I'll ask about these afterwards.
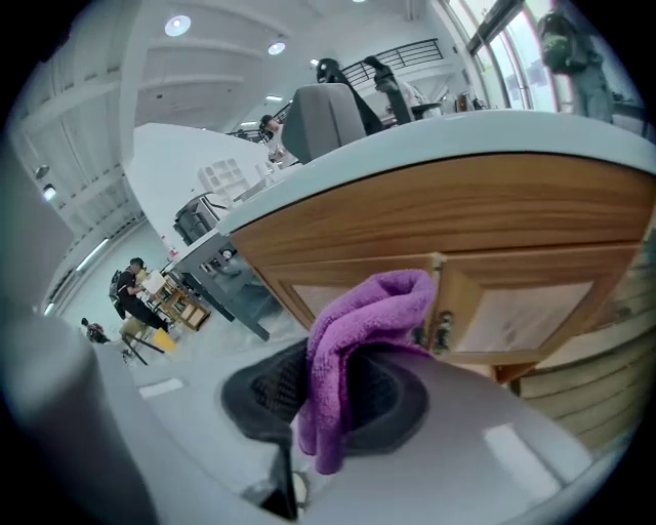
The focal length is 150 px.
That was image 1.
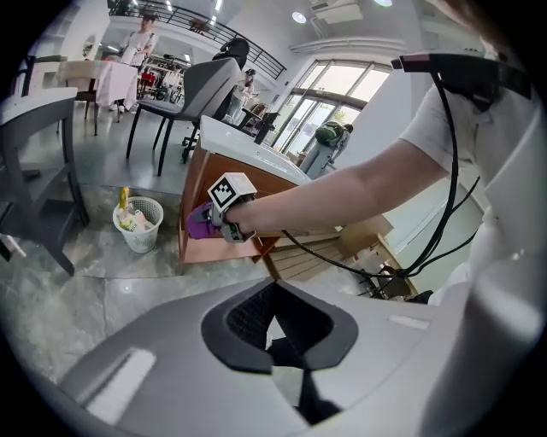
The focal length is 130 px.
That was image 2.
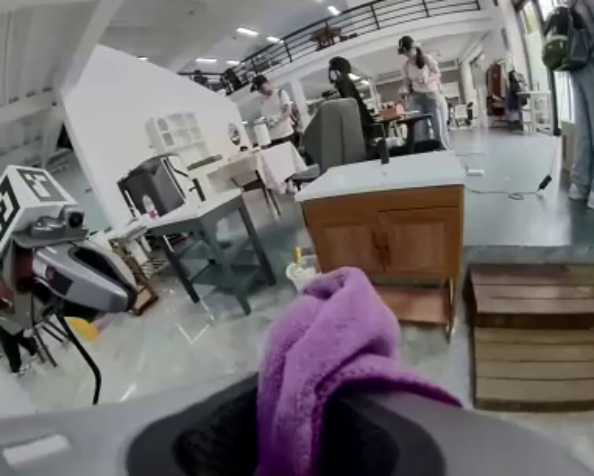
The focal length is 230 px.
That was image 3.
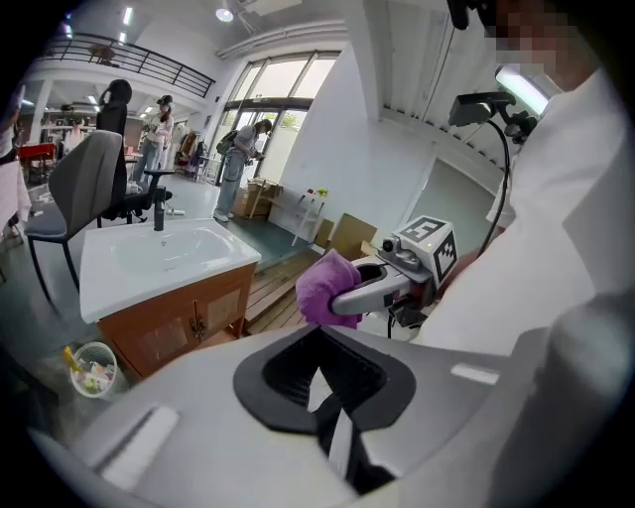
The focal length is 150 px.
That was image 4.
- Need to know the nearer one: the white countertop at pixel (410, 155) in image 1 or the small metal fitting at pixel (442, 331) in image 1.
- the white countertop
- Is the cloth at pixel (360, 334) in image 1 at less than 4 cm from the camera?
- no
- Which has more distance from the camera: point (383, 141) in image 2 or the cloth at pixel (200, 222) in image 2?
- point (383, 141) in image 2
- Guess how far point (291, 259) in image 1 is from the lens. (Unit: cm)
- 21.5 cm
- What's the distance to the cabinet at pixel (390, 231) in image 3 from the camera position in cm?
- 84.7 cm
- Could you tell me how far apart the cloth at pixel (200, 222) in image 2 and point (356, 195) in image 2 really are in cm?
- 38.0 cm
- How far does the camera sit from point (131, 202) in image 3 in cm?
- 274.9 cm
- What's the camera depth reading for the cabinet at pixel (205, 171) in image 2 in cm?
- 31.9 cm
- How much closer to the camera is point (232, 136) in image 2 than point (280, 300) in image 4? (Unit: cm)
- 84.6 cm
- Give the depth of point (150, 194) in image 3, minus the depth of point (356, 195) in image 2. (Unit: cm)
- 242.9 cm
